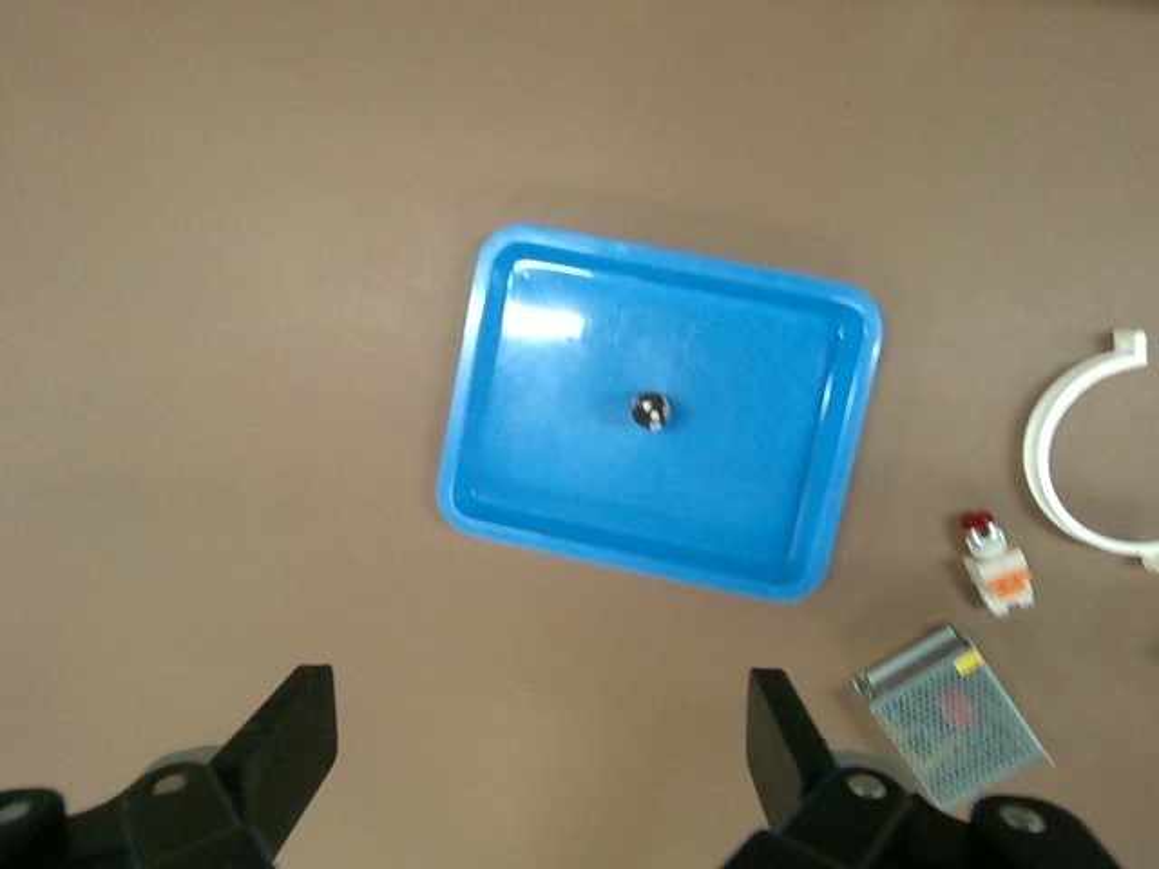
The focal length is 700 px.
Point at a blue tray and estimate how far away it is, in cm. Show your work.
Position in the image: (721, 498)
Endpoints: (459, 370), (854, 451)
Span in pixels = √((854 − 459)² + (451 − 370)²) = 403 px
Real span ≈ 33.3 cm
Distance = focal length × real span / span in pixels = 700 × 33.3 / 403 = 57.8 cm
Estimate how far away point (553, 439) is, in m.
0.616
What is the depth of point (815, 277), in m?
0.587
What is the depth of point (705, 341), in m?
0.599
